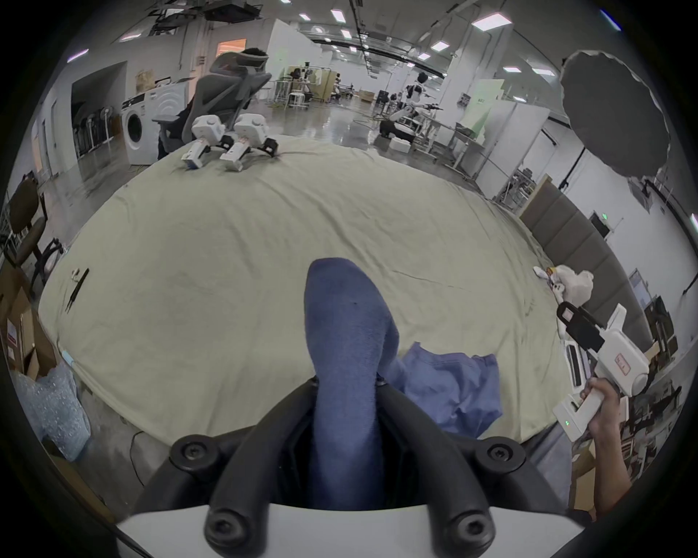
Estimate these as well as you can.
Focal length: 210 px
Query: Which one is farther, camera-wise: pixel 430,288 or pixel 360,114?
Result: pixel 360,114
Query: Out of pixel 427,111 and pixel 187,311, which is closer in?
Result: pixel 187,311
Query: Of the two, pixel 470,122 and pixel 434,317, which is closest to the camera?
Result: pixel 434,317
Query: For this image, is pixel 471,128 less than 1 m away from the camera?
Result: no
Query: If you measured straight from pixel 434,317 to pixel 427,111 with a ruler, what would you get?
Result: ~4.39 m
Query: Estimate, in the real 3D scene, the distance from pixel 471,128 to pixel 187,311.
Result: ~4.32 m
